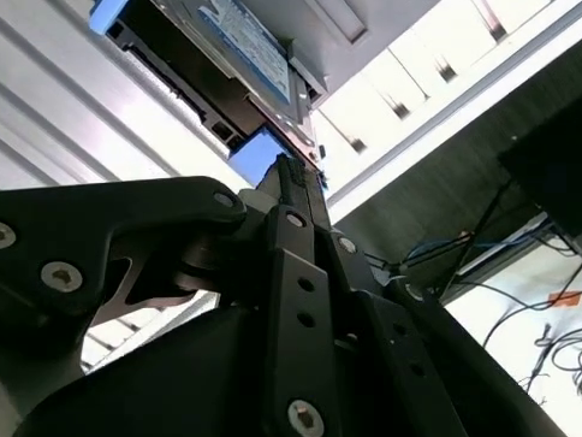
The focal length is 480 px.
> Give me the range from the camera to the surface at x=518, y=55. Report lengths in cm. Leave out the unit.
33.9
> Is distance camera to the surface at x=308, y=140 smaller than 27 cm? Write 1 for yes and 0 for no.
1
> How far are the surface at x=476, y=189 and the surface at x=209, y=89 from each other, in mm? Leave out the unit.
1285
